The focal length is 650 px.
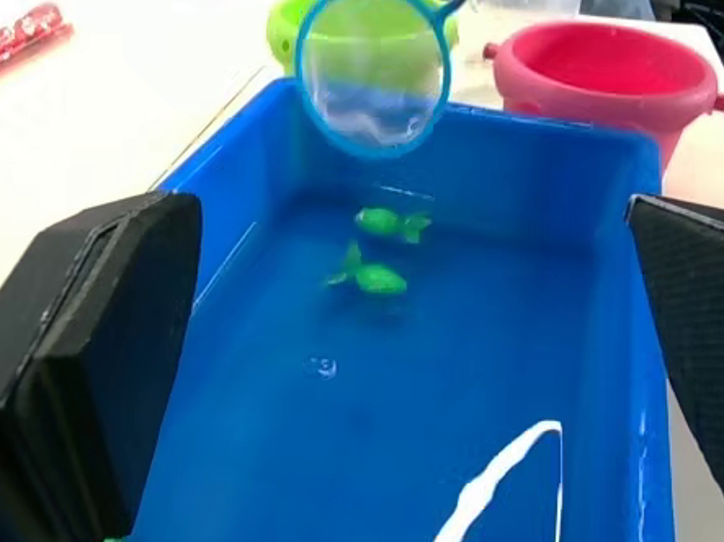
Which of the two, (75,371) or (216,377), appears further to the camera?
(216,377)

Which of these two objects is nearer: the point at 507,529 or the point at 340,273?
the point at 507,529

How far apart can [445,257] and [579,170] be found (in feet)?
0.246

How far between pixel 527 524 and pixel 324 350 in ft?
0.345

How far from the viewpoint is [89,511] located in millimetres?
67

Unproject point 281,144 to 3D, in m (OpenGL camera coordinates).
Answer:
(-0.040, 0.063, -0.317)

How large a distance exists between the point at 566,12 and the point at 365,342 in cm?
37.1

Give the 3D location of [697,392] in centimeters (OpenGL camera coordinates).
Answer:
(4.2, -1.5, -7.9)

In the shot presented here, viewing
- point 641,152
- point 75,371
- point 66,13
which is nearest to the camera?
point 75,371

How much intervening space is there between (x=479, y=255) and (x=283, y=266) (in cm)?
9.6

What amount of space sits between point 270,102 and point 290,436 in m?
0.154

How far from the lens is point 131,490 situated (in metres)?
0.071

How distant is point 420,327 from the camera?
278mm

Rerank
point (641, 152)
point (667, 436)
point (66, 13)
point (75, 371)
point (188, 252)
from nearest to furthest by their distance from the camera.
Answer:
point (75, 371) < point (188, 252) < point (667, 436) < point (641, 152) < point (66, 13)

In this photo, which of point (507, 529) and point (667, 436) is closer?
point (667, 436)

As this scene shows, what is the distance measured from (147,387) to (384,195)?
26.4 centimetres

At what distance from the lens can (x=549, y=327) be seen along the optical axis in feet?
0.909

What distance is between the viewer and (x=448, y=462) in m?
0.225

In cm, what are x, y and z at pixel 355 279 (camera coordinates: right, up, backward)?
(-0.3, -0.4, -30.3)

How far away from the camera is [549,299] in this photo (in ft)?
0.954

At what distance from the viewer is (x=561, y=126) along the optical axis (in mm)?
286

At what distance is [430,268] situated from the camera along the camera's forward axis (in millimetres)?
307

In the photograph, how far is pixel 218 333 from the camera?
27.8cm
